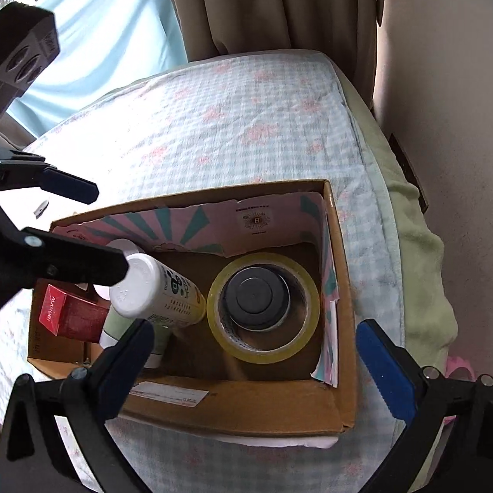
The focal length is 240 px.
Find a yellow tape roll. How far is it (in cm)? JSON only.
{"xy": [297, 278], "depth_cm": 19.6}
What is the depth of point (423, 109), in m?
0.34
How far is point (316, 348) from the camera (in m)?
0.20
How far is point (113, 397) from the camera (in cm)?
6.3
